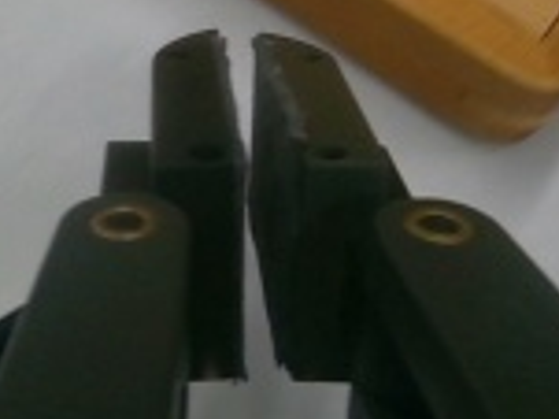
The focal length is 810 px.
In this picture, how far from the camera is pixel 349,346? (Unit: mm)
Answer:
around 85 mm
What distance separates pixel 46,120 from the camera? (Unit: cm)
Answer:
around 12.8 cm
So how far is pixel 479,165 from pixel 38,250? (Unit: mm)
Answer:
around 73 mm
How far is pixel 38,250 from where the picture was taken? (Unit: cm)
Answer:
around 12.1 cm
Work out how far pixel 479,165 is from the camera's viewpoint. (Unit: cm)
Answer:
around 13.8 cm
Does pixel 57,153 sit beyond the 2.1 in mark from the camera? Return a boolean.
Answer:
true
